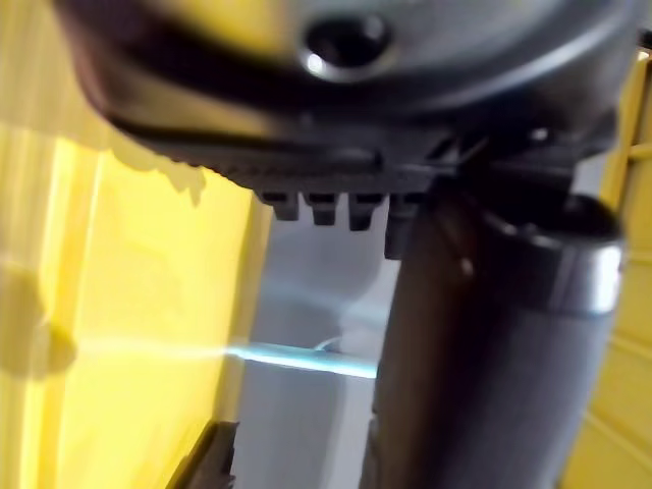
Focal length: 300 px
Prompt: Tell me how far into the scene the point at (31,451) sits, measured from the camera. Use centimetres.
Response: About 11.8 centimetres from the camera.

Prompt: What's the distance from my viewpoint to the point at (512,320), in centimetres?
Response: Around 4.3 centimetres.

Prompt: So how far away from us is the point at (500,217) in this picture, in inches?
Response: That's 1.8 inches.

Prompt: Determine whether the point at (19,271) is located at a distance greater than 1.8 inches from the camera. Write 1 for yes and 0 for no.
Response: 1

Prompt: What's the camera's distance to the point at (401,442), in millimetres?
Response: Somewhere near 60 millimetres.

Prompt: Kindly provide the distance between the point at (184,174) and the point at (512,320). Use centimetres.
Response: The distance is about 22.5 centimetres.

